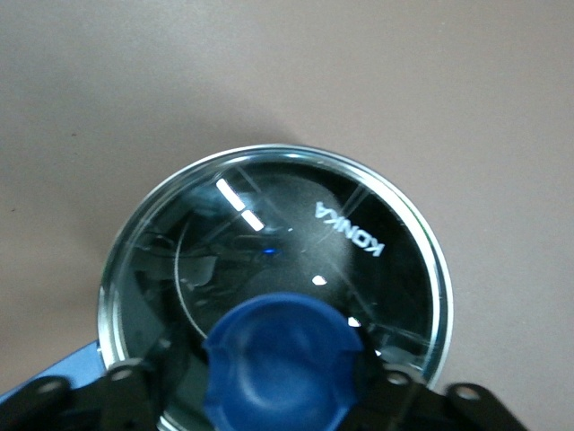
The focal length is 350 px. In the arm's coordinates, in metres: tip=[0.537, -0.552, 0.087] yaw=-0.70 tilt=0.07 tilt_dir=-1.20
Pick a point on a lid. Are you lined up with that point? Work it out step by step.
Lid: at (256, 220)
Spot straight below the gripper: (268, 350)
Error right in the picture ≈ -0.004 m
Error up in the picture ≈ 0.059 m
Picture right, in the arm's axes = (cos(yaw), sin(yaw)) = (cos(-0.70), sin(-0.70)) = (0.765, -0.644)
Picture up, in the arm's axes = (-sin(yaw), cos(yaw)) = (0.644, 0.765)
Move = error right × picture right + error up × picture up = -0.004 × (0.765, -0.644) + 0.059 × (0.644, 0.765) = (0.035, 0.048) m
Goal = tip + move = (0.537, -0.552) + (0.035, 0.048) = (0.572, -0.504) m
Distance to move = √(0.035² + 0.048²) = 0.059 m
Lined up (within 0.02 m)? 0.059 ≥ 0.02, so no
